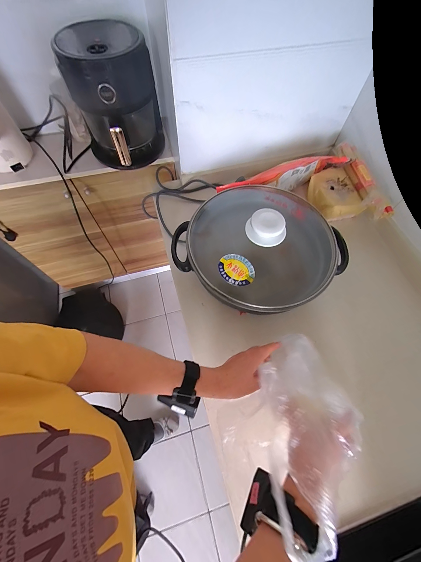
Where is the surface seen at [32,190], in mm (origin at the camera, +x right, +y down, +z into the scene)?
(-585, -297, 764)

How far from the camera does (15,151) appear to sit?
70.3 cm

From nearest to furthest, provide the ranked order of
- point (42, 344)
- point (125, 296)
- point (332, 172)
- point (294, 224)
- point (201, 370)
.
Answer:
point (42, 344) → point (201, 370) → point (294, 224) → point (332, 172) → point (125, 296)

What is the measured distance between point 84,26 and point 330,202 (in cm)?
77.2

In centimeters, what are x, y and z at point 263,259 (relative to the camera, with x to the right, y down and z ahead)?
(12.5, -5.2, 55.3)

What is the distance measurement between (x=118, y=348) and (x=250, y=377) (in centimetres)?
21.6

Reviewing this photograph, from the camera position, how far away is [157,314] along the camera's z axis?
1361mm

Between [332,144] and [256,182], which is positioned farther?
[332,144]

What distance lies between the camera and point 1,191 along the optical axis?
2.422 ft

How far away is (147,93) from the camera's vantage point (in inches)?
23.19

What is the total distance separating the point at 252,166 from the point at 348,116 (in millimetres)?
310

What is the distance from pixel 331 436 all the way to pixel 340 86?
75.6cm

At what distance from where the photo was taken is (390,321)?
0.570 metres

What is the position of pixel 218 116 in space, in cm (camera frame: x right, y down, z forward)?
(1.8, -39.9, 56.4)

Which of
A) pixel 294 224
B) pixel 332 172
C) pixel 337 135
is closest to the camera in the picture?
pixel 294 224

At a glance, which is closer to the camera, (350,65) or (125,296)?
(350,65)

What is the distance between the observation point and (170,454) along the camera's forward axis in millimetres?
1061

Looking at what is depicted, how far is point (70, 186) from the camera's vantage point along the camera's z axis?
0.792 meters

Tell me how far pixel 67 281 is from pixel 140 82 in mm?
1042

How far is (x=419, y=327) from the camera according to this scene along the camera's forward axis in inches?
21.95

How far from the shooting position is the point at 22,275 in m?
1.032

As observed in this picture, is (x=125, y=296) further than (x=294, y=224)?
Yes

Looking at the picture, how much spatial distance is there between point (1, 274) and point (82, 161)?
61.7cm
